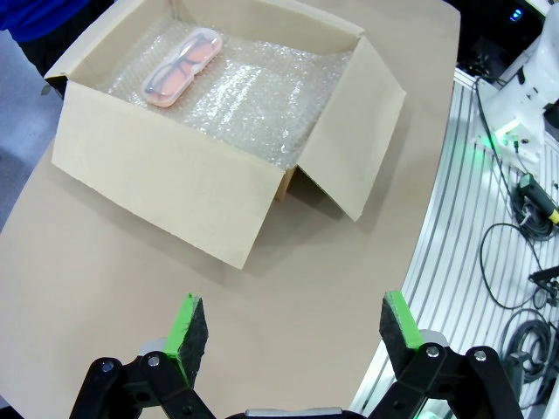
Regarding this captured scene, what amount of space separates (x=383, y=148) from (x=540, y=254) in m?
0.58

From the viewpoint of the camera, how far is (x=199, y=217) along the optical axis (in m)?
0.36

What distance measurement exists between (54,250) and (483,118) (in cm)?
95.7

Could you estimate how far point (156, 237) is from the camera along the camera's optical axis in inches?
15.71

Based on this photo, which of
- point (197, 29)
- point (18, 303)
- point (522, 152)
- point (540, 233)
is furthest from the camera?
point (522, 152)

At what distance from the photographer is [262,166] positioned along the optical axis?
1.093 ft

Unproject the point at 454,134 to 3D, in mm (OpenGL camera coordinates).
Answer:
(429, 194, -676)

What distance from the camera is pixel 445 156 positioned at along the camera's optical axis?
0.65 m

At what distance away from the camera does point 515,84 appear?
21.64 inches

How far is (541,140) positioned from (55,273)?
108.2cm

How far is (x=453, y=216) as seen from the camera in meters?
0.61

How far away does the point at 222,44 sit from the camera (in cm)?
47.7

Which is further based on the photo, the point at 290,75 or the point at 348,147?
the point at 290,75

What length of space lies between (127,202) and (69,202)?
11.8cm

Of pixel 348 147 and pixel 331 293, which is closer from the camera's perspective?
pixel 348 147

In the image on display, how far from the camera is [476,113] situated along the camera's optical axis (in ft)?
2.30

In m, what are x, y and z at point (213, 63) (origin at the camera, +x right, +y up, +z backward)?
(-0.108, 0.249, -0.474)

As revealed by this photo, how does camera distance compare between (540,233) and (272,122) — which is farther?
(540,233)

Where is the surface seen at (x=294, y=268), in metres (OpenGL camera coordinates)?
(0.020, -0.070, -0.404)

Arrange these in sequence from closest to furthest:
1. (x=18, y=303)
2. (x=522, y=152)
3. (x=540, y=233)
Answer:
(x=18, y=303) → (x=540, y=233) → (x=522, y=152)

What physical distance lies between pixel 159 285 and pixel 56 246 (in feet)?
0.58

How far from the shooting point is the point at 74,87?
1.148ft

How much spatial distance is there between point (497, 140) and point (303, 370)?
71.3cm
